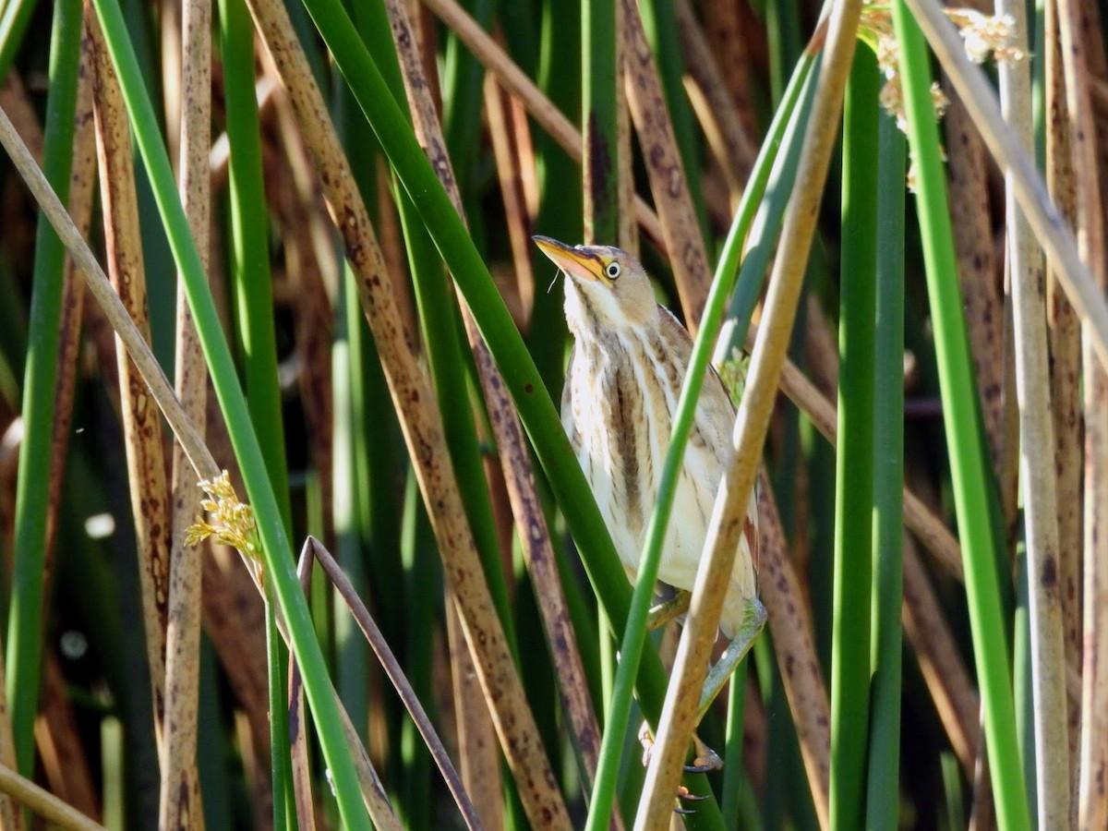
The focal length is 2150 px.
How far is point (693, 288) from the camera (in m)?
0.963
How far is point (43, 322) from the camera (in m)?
0.855
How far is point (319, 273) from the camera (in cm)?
113.5
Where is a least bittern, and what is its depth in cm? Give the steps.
Location: (641, 431)
Opposite edges: (583, 245), (716, 764)
Span in the image = sqrt((716 - 583)^2 + (764 - 245)^2) = 536 px
True span: about 24.5 cm
Depth = focal length * true span / span in the image = 2150 * 24.5 / 536 = 98.3 cm
